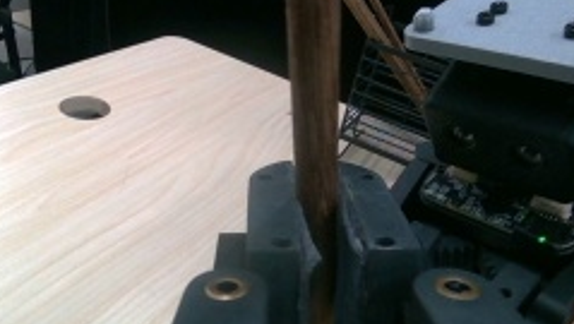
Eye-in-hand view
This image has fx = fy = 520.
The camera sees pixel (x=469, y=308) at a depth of 0.066 m.
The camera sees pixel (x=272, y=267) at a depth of 0.075 m.
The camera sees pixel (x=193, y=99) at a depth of 0.583 m.
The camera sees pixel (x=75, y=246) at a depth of 0.353 m.
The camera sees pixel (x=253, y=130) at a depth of 0.553 m.
